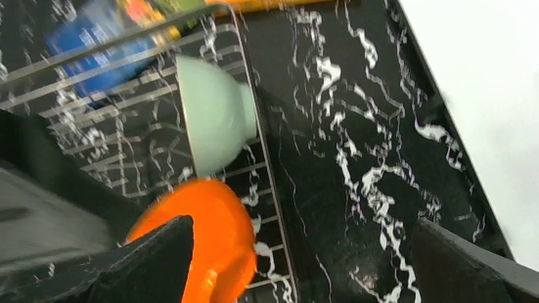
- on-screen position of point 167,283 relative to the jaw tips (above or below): Below.
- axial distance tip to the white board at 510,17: 0.246 m.
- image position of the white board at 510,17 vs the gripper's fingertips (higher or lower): Higher.
